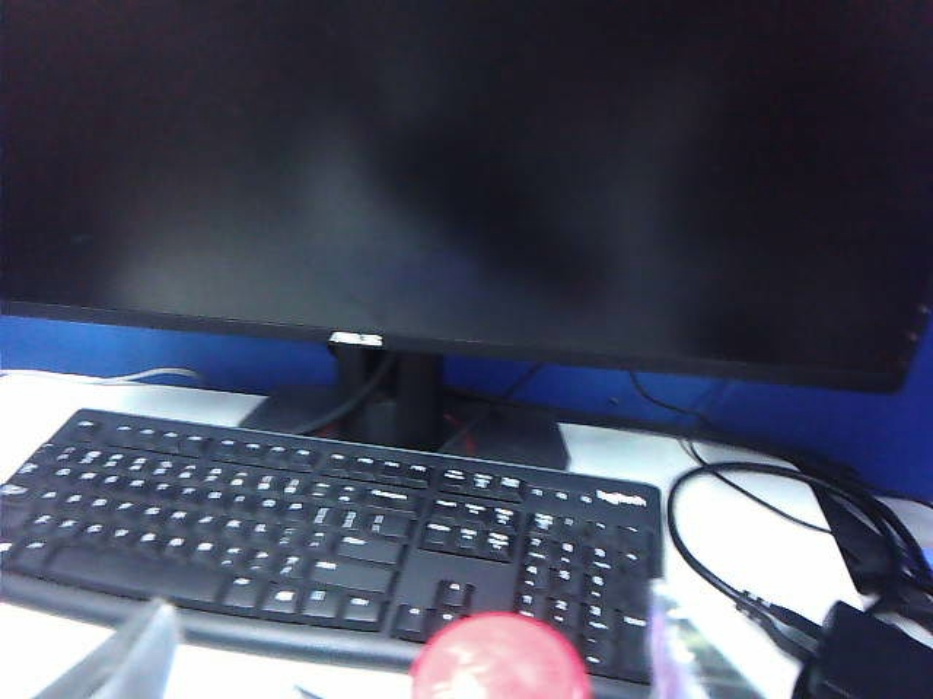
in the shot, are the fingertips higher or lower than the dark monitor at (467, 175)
lower
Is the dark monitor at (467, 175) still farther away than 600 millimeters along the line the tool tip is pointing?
no
